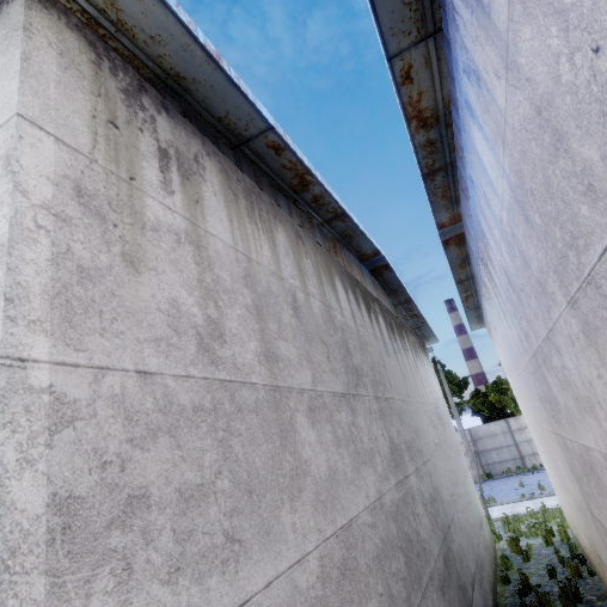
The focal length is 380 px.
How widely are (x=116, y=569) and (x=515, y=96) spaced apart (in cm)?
354

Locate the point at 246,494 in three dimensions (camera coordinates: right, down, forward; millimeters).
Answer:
(-389, 1326, 2687)

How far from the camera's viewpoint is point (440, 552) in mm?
6658

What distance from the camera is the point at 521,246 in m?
4.03

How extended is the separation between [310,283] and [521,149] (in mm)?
3234

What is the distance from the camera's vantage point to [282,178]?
5.47 m

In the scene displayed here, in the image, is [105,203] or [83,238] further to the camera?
[105,203]

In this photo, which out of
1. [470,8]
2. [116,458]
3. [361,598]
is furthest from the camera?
[361,598]

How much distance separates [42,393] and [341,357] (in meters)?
4.23

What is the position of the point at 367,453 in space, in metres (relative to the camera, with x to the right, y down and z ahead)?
(0.87, 2.03, 5.14)

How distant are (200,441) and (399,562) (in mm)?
3809

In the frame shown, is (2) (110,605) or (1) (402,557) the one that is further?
(1) (402,557)

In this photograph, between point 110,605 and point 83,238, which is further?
point 83,238

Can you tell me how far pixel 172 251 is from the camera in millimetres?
2925

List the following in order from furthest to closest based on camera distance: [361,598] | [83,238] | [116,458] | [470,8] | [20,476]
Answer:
[361,598], [470,8], [83,238], [116,458], [20,476]

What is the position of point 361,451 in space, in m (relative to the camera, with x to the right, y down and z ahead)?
(0.77, 1.93, 4.97)

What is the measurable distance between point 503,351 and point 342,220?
7.82 meters

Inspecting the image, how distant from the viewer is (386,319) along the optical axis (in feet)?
33.3

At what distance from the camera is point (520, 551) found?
41.2 feet

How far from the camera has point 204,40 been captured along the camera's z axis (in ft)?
11.2

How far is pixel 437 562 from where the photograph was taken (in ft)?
20.7

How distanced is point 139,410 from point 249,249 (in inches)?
91.4

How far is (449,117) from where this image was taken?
201 inches
